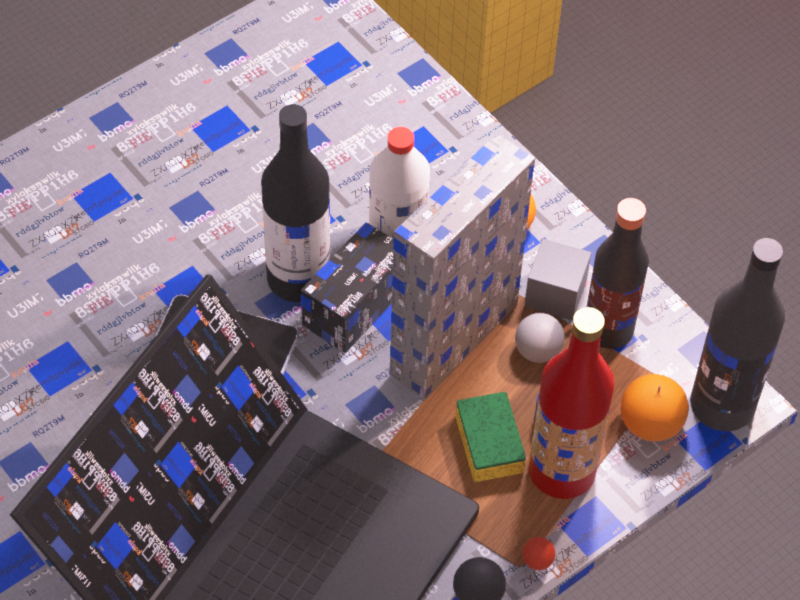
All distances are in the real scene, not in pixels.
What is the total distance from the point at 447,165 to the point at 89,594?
737 mm

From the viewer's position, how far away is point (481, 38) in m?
3.468

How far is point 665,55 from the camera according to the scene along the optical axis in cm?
374.0

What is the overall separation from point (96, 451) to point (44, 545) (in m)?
0.110

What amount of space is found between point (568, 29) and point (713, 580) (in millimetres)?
1142

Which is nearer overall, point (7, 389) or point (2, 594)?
point (2, 594)

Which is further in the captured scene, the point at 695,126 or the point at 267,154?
the point at 695,126

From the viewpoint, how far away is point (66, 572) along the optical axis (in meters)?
2.062

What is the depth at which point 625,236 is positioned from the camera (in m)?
2.201

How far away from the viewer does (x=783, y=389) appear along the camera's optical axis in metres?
3.339

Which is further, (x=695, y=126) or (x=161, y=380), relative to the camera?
(x=695, y=126)

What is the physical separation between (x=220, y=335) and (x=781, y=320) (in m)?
0.601

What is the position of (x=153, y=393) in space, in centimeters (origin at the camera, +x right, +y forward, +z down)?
(-25.9, 213.1, 9.8)

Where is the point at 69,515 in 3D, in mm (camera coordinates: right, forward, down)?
(-336, 2060, 219)

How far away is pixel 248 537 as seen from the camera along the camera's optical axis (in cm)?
219.7

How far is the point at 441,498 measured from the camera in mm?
2230

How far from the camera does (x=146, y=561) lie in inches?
84.04
